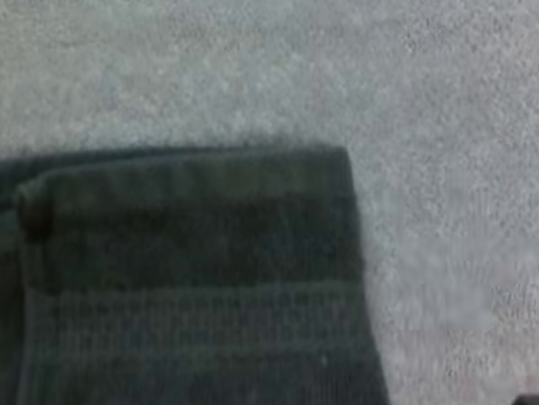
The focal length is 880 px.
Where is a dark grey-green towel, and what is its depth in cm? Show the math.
Location: (201, 330)
Endpoints: (26, 306), (365, 306)
Size in pixels = 365 − 26 = 339 px
True size ≈ 11.4 cm
Depth = focal length × true size ÷ size in pixels = 880 × 11.4 ÷ 339 = 29.6 cm
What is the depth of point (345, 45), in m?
0.314
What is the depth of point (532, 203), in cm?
31.2
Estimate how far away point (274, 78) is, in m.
0.311
